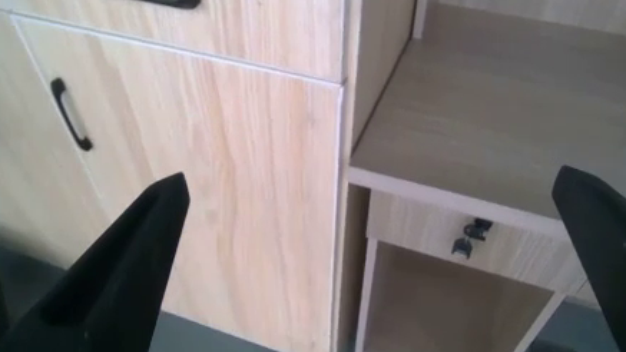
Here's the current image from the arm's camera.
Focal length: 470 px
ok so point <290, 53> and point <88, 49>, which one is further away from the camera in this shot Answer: Point <88, 49> lies farther out.
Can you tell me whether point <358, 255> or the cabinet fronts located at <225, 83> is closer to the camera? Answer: The cabinet fronts located at <225, 83>, I think.
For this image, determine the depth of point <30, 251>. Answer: About 106.1 cm.
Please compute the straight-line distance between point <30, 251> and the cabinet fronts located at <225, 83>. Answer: Best guess: 80.8 cm.
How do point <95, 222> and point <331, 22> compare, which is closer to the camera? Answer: point <331, 22>
